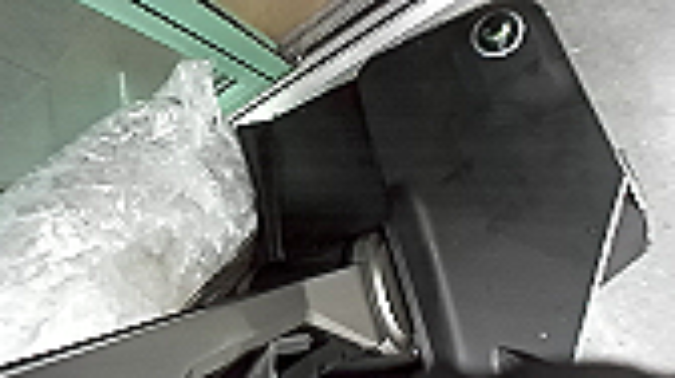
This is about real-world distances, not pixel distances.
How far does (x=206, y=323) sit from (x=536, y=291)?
12.37 inches

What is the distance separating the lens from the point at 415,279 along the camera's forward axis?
0.40 m

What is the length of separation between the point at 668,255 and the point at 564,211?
13.29 inches

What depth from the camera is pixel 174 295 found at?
33.1 cm

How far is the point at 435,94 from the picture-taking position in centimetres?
43.8

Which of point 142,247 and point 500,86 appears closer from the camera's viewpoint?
point 142,247

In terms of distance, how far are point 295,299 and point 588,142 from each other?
320 mm

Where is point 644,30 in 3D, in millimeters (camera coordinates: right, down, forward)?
(493, -254, 579)

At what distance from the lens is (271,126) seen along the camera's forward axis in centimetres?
59.7

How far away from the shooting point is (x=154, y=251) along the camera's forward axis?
1.052ft

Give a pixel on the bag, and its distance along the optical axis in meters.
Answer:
(150, 203), 0.316 meters

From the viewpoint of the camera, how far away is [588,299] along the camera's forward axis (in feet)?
1.12

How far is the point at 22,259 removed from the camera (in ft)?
0.90

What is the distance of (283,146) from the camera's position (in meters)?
0.57

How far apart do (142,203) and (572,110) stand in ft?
1.39

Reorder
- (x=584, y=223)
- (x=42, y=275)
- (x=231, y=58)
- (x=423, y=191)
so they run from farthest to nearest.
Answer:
(x=231, y=58) → (x=423, y=191) → (x=584, y=223) → (x=42, y=275)

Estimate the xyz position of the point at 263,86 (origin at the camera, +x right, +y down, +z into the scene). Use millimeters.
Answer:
(-174, -244, 864)

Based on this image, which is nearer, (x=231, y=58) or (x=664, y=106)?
(x=664, y=106)
